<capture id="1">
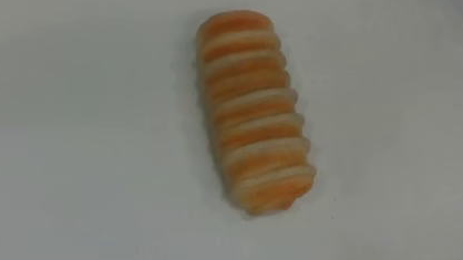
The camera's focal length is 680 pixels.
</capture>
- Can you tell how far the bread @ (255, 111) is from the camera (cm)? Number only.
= 45.9
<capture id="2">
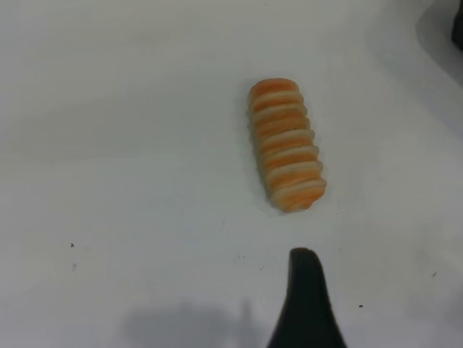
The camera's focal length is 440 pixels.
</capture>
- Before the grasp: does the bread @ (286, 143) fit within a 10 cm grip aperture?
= yes
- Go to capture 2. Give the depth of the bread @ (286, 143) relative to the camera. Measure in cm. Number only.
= 46.0
